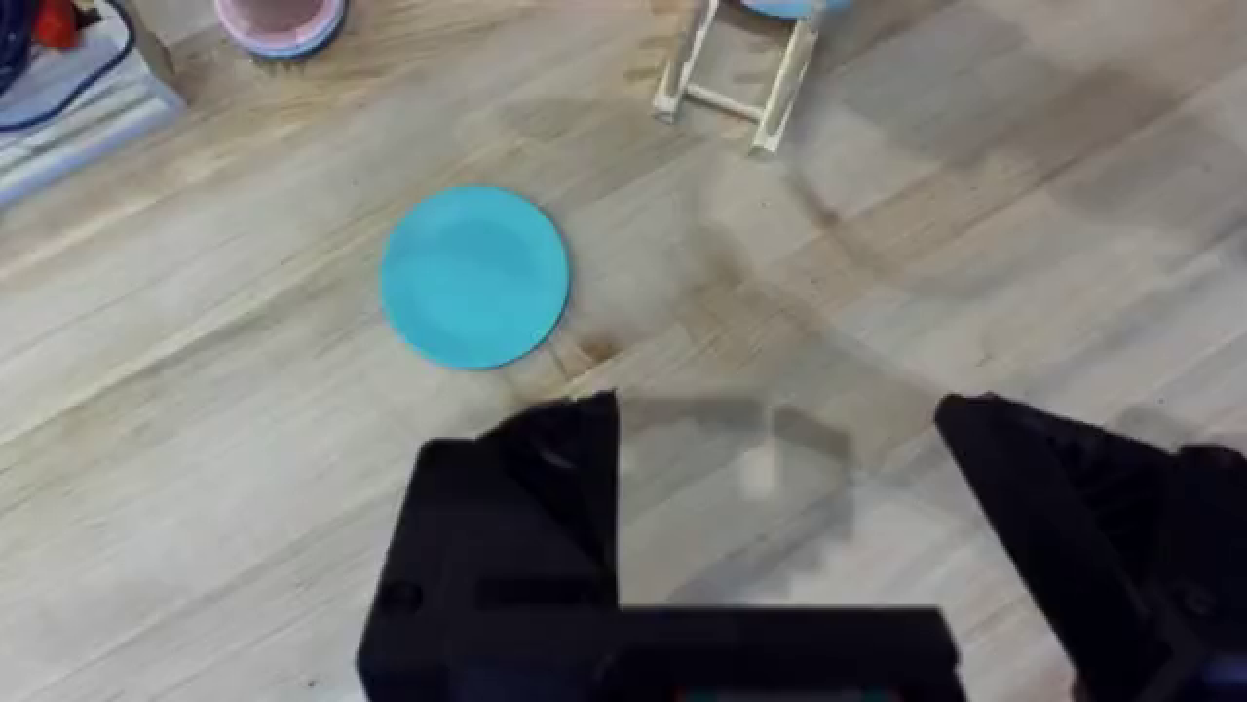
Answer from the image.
The distance from the camera to the flat teal plate comes out to 17.2 inches.
Width-wise, the flat teal plate comes in at 4.6 inches.
